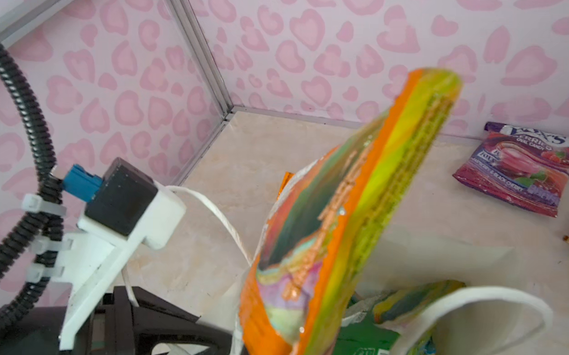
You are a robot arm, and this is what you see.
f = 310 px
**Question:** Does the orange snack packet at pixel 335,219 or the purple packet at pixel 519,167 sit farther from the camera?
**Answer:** the purple packet

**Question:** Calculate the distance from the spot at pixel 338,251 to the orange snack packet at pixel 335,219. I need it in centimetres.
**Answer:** 0.6 centimetres

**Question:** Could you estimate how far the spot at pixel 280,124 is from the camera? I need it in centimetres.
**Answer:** 74.4 centimetres

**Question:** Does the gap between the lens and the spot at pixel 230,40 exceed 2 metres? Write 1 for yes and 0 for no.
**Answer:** 0

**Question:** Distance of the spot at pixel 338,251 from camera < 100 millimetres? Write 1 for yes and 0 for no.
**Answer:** 1

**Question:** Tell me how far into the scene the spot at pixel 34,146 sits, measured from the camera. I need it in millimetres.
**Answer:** 150 millimetres

